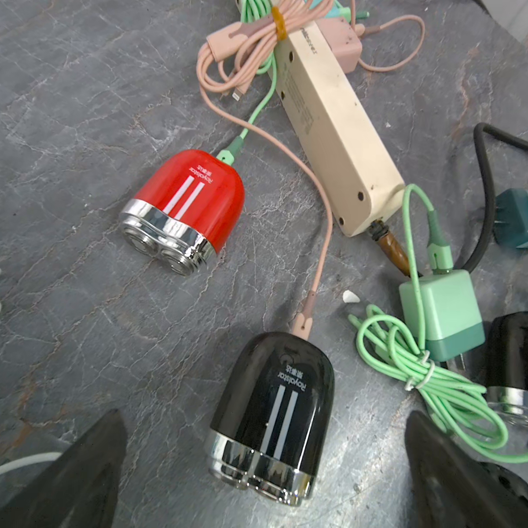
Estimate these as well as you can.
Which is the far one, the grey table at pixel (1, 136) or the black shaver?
the grey table
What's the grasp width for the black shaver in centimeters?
roughly 5.4 centimeters
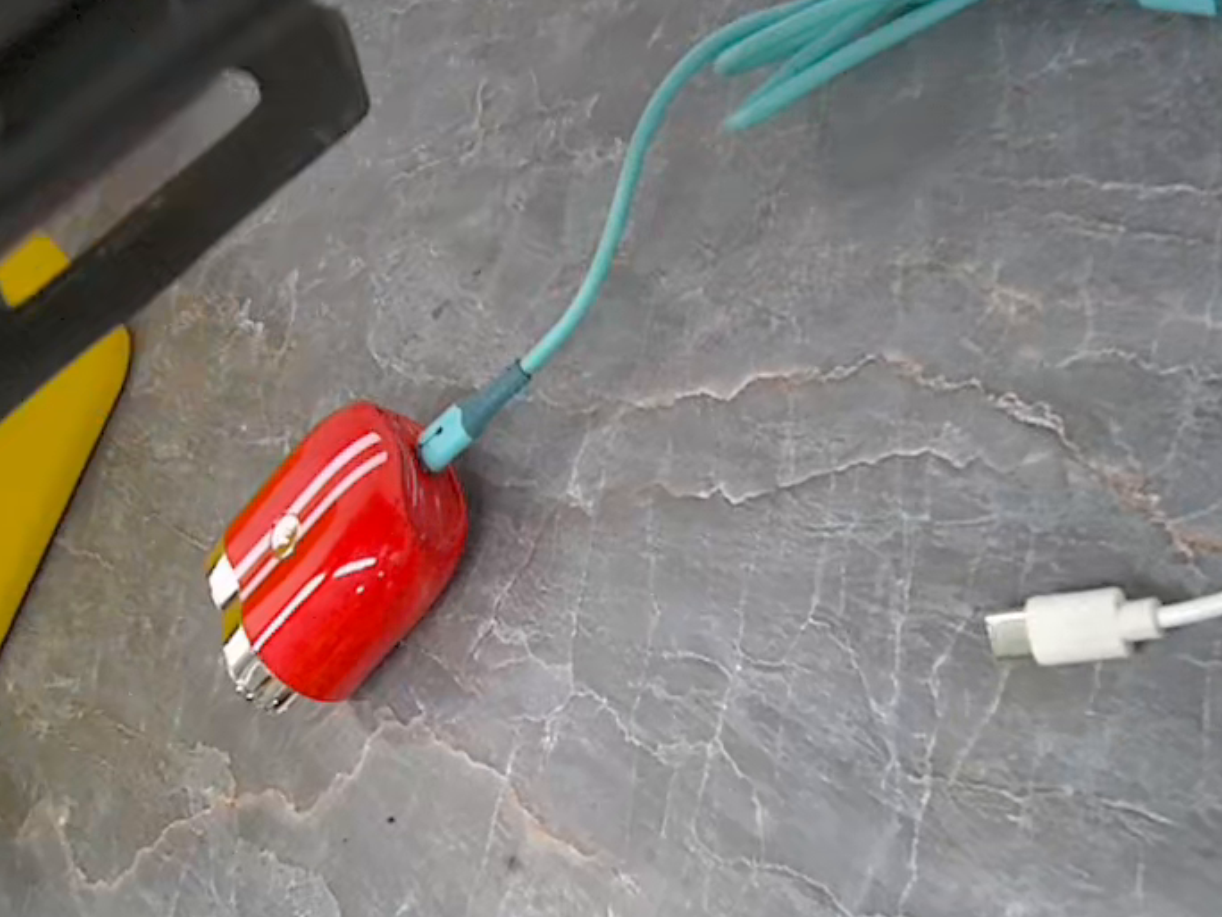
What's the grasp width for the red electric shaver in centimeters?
roughly 6.9 centimeters
